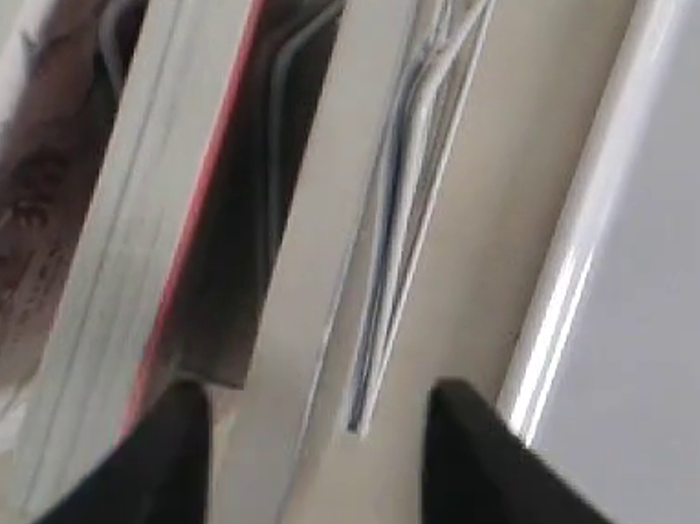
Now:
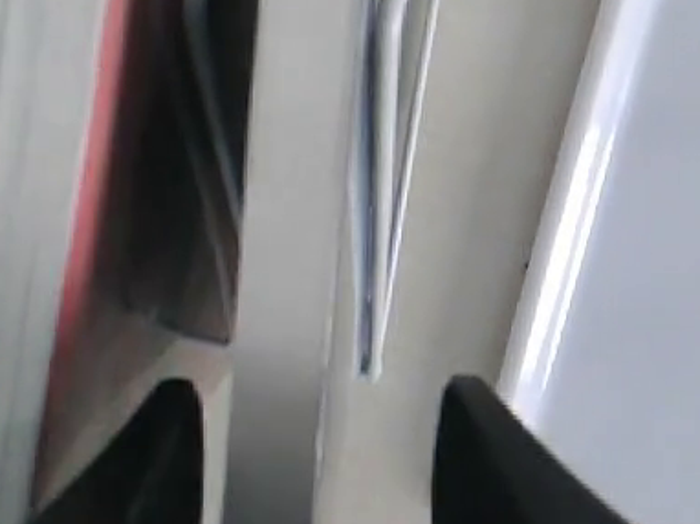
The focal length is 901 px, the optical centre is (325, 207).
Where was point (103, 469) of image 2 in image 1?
on the gripper
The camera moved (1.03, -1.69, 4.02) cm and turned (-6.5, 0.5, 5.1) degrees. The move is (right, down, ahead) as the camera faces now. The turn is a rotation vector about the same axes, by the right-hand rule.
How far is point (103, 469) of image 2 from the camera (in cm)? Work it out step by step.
Same point in image 1: it moves with the camera, so can't triangulate
Depth ~ 9.1 cm
